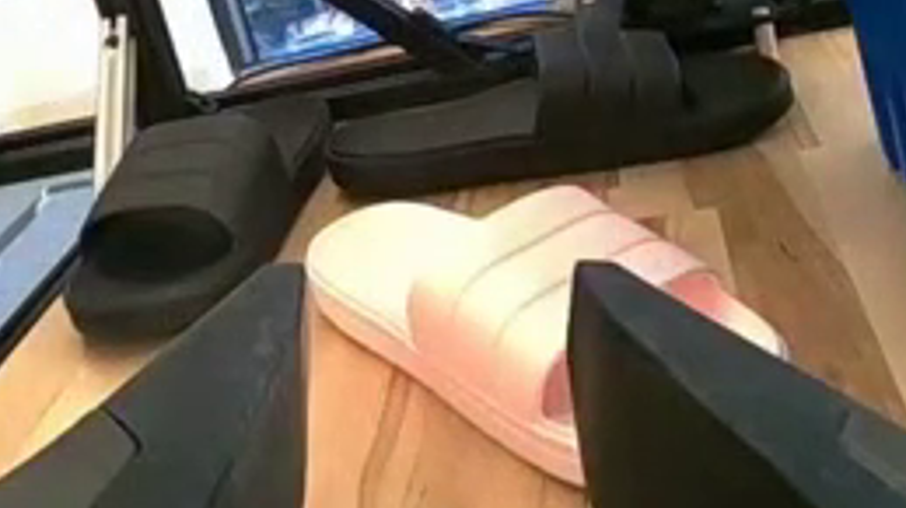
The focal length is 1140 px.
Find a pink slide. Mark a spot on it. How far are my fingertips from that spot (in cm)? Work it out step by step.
Where the fingertips would meet: at (454, 312), depth: about 10.9 cm
Pink slide: at (442, 285), depth: about 43.8 cm
Forward = object depth - fingertip depth = 43.8 - 10.9 = 32.9 cm
Right of the fingertips: about 2.7 cm
Down from the fingertips: about 4.6 cm
Straight-line distance = sqrt(forward^2 + right^2 + down^2) = sqrt(32.9^2 + 2.7^2 + 4.6^2) = 33.3 cm
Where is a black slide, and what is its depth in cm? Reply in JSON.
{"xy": [201, 201], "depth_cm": 58.8}
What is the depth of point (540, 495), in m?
0.39
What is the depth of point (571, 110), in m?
0.63
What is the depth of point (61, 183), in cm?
88.3
